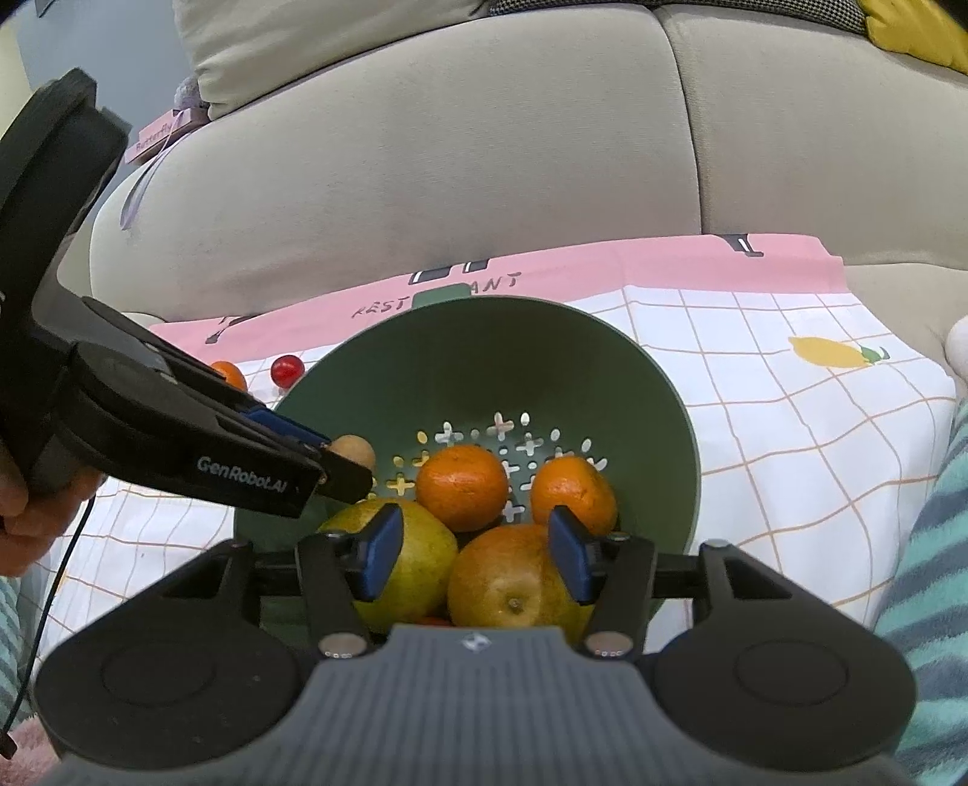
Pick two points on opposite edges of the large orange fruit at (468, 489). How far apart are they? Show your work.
Actual size ≈ 4.5 cm
Edge pixels: (430, 457), (498, 514)
Size in pixels = √((498 - 430)² + (514 - 457)²) = 89 px
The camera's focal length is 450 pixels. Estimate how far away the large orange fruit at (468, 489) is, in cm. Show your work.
Distance from the camera = focal length × actual size / size in pixels = 450 × 4.5 / 89 = 22.8 cm
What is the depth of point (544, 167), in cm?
40.0
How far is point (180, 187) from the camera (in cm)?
47.7
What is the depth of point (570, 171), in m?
0.397
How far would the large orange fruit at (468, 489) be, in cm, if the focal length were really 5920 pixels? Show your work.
Distance from the camera = focal length × actual size / size in pixels = 5920 × 4.5 / 89 = 299.3 cm
